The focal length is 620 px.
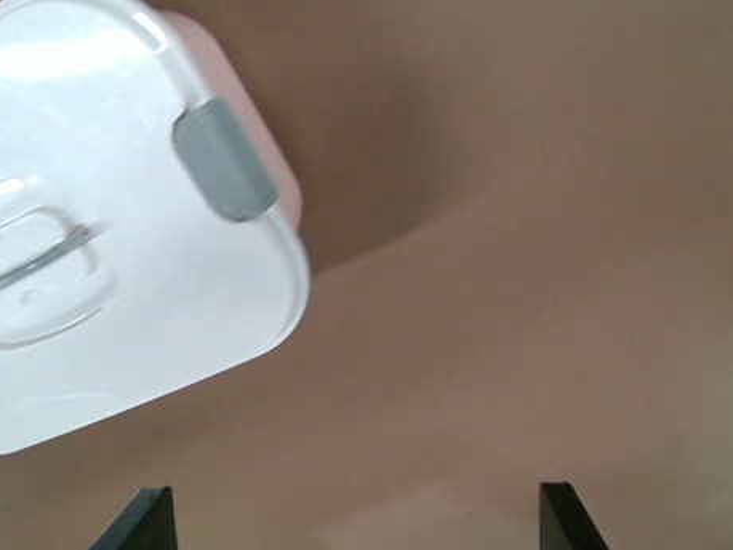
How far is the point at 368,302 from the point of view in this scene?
55.5cm

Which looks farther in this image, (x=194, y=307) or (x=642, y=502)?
(x=642, y=502)

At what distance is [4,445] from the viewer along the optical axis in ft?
1.53

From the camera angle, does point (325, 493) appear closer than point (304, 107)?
No

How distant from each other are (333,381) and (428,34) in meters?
0.33

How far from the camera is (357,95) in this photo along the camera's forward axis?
470 mm

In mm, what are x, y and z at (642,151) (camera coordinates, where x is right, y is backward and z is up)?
(215, -470, 97)

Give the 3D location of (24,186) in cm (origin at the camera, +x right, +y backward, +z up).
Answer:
(-19.4, -35.9, 5.0)

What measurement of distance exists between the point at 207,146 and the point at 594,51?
287 millimetres

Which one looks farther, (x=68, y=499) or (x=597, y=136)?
(x=68, y=499)

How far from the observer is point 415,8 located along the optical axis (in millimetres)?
437

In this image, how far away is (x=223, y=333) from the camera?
15.84 inches

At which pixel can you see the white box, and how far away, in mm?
[76, 285], 391 mm

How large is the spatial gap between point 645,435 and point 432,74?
410 millimetres

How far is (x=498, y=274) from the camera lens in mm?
530

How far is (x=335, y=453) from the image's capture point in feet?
2.10

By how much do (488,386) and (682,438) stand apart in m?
0.21

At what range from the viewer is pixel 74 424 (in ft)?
1.50
